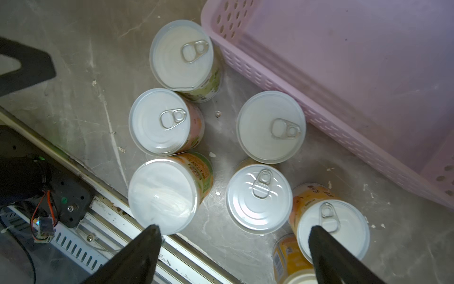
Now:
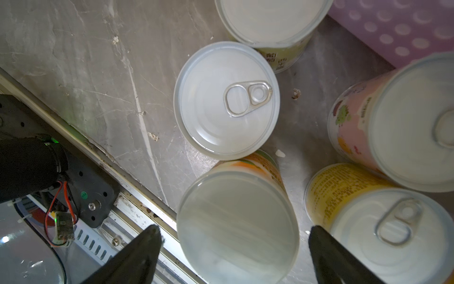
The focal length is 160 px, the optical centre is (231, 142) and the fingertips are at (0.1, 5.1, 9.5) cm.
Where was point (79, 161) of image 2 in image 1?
[61, 174]
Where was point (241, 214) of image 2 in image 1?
[165, 183]
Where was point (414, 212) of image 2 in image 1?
[268, 177]
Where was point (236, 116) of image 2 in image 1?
[167, 129]
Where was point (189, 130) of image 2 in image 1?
[140, 141]
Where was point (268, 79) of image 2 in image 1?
[183, 107]
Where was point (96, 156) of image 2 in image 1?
[76, 168]
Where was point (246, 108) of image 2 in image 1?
[172, 124]
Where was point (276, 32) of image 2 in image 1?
[186, 81]
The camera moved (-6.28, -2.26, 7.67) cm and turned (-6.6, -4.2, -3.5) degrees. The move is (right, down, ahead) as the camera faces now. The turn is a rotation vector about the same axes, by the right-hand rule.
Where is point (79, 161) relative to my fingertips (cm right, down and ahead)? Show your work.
In image 1: (61, 174)
Lens distortion: small, but non-square pixels can throw off triangulation
Depth by eye ≈ 19.8 cm
Right of the camera ≈ -19.0 cm
Down from the camera ≈ 2.3 cm
Offset = (right, down, depth) − fingertips = (-19.0, 2.3, 19.8) − (0.1, 5.1, 9.5) = (-19.1, -2.8, 10.3) cm
Between the fingers? no
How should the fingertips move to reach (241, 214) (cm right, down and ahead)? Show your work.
In image 1: (165, 183)
Lens distortion: small
Without the rotation = (165, 183) rotated by (6.6, 4.2, 3.5) degrees = (178, 159)
Disparity in x = 178 − 241 = -63 px
Pixels from centre = 178 − 231 = -53 px
Depth = (focal length × move right − pixels from centre × move ahead) / disparity = (160 × (-6.28) − (-53) × 7.67) / (-63) = (-1004.8 − (-406.51)) / (-63) = -598.29 / (-63) = 9.5 cm
Right of the camera ≈ 0.6 cm
Down from the camera ≈ 3.9 cm
Offset = (right, down, depth) − fingertips = (0.6, 3.9, 9.5) − (0.1, 5.1, 9.5) = (0.5, -1.2, 0.0) cm
Between the fingers? maybe
